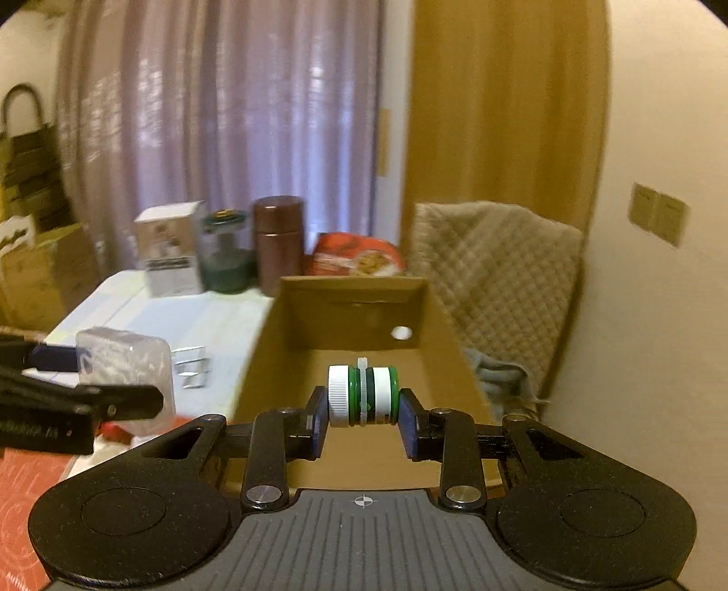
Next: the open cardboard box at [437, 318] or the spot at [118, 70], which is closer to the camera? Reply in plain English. Going with the open cardboard box at [437, 318].
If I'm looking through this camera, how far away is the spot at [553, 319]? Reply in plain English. It's 0.749 m away.
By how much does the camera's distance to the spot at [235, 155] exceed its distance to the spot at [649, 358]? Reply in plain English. About 0.843 m.
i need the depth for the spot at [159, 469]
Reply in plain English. Estimated at 0.058 m.
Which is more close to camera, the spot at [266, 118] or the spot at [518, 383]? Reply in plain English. The spot at [518, 383] is closest.
